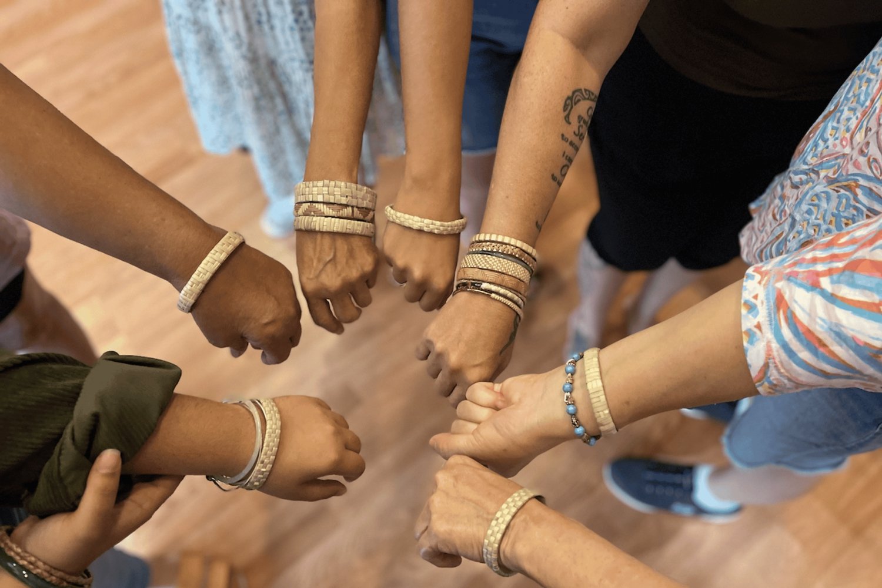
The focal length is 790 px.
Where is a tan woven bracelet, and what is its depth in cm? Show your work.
Pixel: (267, 446)
Edge pixels: (257, 489), (274, 400)
Apparent size = sqrt((274 - 257)^2 + (489 - 400)^2) = 91 px
Real size ≈ 7.7 cm
Distance = focal length * real size / apparent size = 790 * 7.7 / 91 = 66.8 cm
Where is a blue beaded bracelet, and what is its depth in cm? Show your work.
Pixel: (573, 403)
Edge pixels: (567, 360), (583, 442)
Apparent size = sqrt((583 - 567)^2 + (442 - 360)^2) = 84 px
Real size ≈ 6.7 cm
Distance = focal length * real size / apparent size = 790 * 6.7 / 84 = 63.0 cm
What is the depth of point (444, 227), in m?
0.74
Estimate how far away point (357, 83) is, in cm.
76.8
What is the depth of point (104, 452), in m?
0.58
